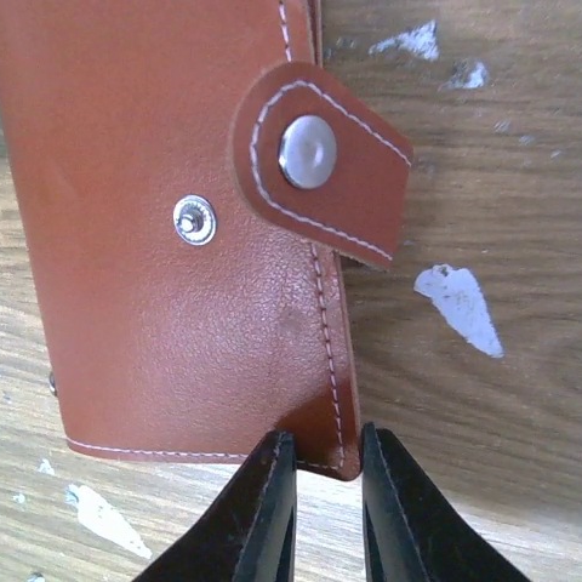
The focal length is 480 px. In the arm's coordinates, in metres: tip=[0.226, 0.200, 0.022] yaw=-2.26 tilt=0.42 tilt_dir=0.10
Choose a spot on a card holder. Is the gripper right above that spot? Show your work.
Card holder: pixel (184, 260)
Spot straight below the gripper: (330, 455)
Error right in the image ≈ -0.024 m
Error up in the image ≈ 0.040 m
Image right, in the arm's axes = (cos(yaw), sin(yaw)) = (cos(-2.26), sin(-2.26)) = (-0.636, -0.772)
Image up, in the arm's axes = (-sin(yaw), cos(yaw)) = (0.772, -0.636)
Move = error right · image right + error up · image up = -0.024 · (-0.636, -0.772) + 0.040 · (0.772, -0.636) = (0.046, -0.007) m
Target = tip + move = (0.226, 0.200) + (0.046, -0.007) = (0.272, 0.193) m
Length of the move = √(0.046² + (-0.007)²) = 0.047 m
Lined up (within 0.02 m)? 0.047 ≥ 0.02, so no
